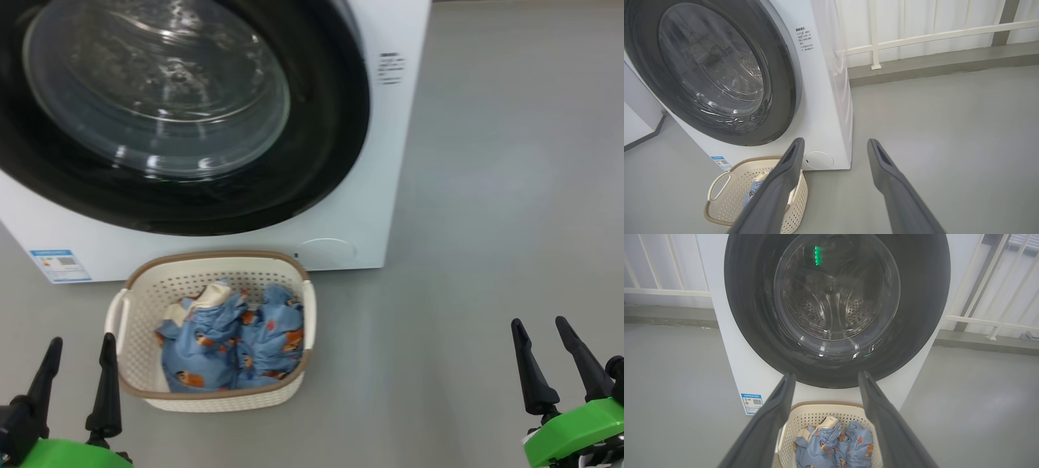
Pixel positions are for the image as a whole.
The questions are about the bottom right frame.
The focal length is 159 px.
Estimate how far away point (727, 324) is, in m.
0.386
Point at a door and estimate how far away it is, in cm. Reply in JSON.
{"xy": [753, 308], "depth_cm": 35.5}
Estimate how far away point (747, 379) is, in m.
0.472
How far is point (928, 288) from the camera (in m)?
0.327
